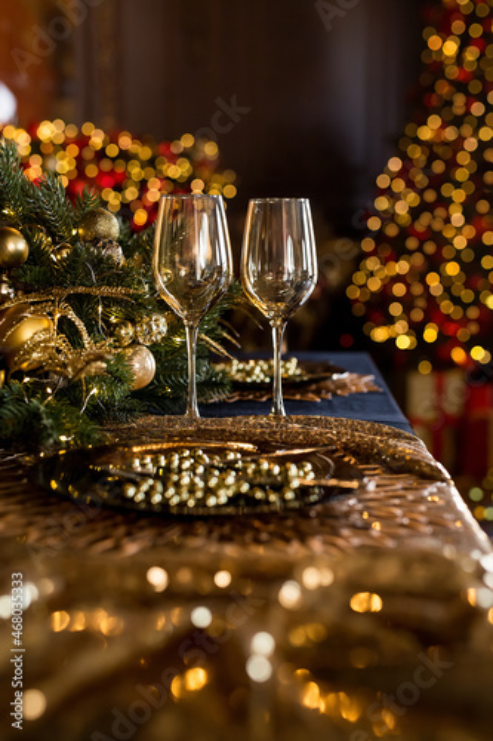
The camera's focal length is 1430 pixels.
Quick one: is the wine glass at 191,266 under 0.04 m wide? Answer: No.
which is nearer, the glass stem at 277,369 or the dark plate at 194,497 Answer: The dark plate.
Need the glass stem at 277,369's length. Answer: 0.10 m.
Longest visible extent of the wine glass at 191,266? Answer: 0.23 m.
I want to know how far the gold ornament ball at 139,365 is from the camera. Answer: 1.59 m.
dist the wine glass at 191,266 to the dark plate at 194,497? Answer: 0.36 m.
